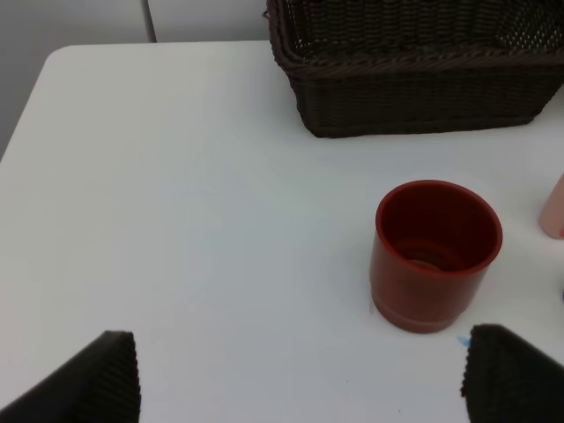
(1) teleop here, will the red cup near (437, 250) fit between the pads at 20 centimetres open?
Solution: Yes
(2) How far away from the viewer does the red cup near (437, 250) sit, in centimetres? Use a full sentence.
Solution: In this image, the depth of the red cup near (437, 250) is roughly 44.0 centimetres.
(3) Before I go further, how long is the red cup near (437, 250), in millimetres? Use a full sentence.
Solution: The overall length of the red cup near (437, 250) works out to 114 millimetres.
